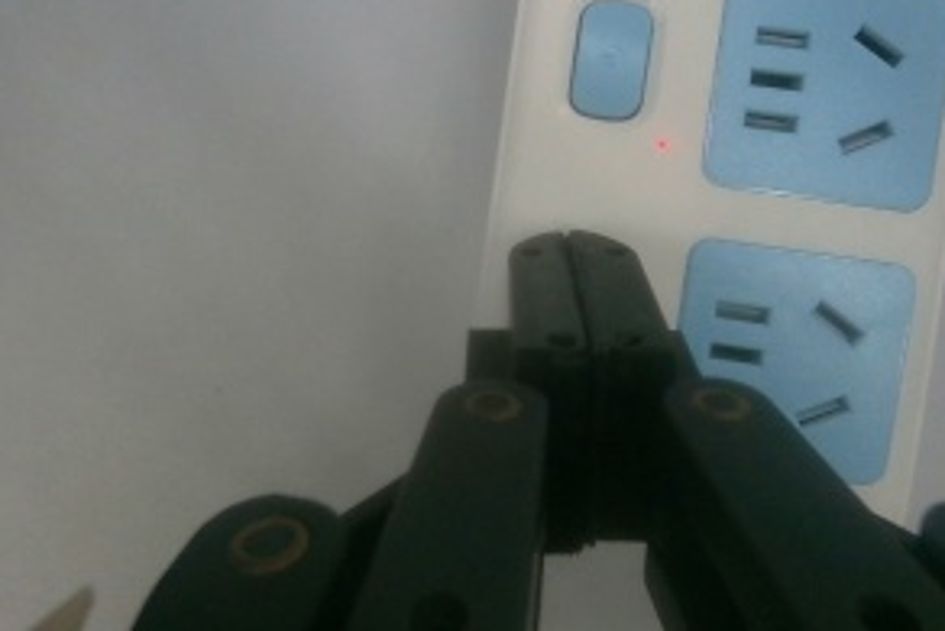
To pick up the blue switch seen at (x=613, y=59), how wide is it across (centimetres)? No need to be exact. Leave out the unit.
1
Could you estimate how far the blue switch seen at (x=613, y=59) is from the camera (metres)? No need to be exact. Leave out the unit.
0.11
